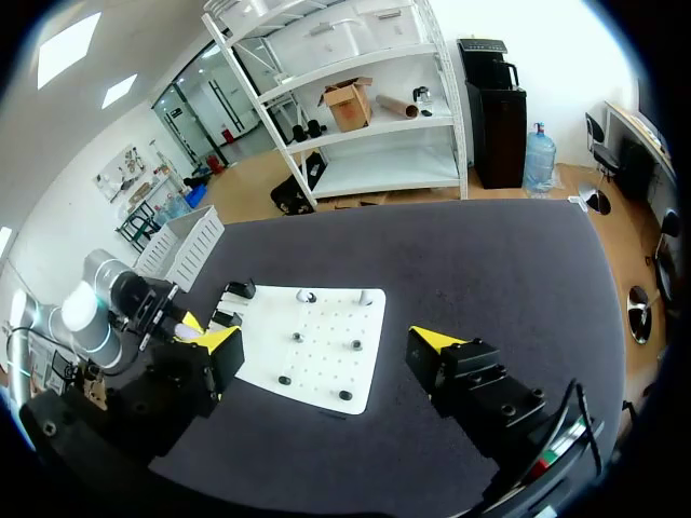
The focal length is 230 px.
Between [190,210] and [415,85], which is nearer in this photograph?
[415,85]

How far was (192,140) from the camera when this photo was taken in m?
3.294

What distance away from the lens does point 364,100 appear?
1.110 meters

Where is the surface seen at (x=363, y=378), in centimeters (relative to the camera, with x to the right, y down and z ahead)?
(3.4, 13.9, 22.2)

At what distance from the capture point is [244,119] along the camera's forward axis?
124.66 inches

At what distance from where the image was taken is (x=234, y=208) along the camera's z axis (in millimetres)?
2501

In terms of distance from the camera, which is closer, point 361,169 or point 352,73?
point 352,73

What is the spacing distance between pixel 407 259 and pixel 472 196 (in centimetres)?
133.4

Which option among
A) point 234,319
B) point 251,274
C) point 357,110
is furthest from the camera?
point 357,110

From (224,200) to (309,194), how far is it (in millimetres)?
1765

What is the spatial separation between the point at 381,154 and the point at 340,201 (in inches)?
21.13

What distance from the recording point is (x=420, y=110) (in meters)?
1.055

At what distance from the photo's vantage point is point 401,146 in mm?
1678

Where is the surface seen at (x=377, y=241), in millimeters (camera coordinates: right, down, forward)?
(71, -17, 355)

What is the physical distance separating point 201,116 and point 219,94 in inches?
28.63

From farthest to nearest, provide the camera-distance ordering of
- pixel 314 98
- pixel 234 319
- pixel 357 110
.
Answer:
pixel 314 98 > pixel 357 110 > pixel 234 319

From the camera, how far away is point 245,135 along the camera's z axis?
11.529 feet

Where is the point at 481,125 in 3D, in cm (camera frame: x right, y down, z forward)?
(92.2, -78.1, 102.9)

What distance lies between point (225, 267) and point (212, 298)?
3.15 inches

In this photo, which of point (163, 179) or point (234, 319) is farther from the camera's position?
point (163, 179)

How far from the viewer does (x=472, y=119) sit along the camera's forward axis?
116.5 centimetres

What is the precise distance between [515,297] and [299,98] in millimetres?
1852

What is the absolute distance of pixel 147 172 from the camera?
299.1 centimetres
